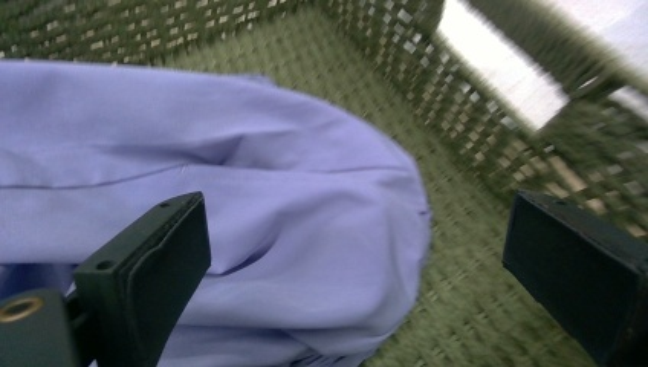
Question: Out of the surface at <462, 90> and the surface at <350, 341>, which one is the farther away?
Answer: The surface at <462, 90>.

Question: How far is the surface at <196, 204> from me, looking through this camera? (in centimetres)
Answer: 8.5 cm.

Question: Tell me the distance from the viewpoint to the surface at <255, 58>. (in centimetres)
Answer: 27.2 cm.

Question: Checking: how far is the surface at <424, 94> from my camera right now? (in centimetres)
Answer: 23.2 cm.

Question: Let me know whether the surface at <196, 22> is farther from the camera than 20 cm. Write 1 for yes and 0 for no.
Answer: 1

